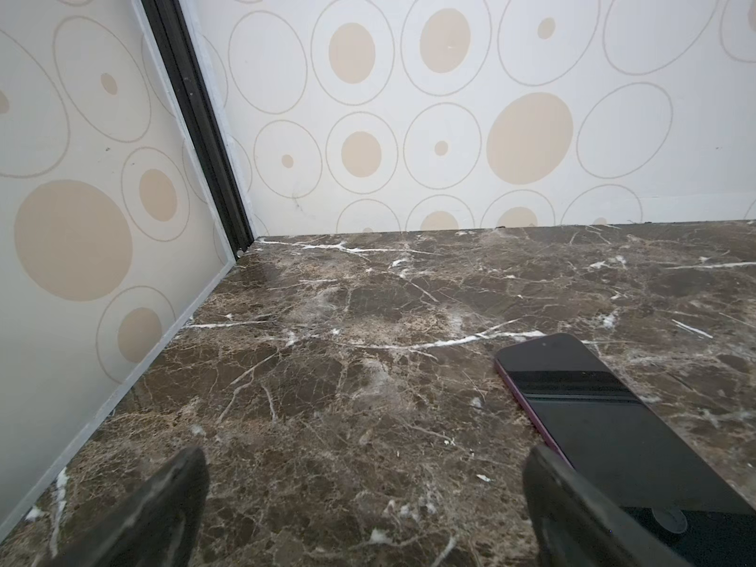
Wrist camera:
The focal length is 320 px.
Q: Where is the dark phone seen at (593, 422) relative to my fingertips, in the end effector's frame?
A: right 14.8 cm, down 7.8 cm and forward 8.1 cm
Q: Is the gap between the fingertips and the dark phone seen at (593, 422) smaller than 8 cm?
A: nope
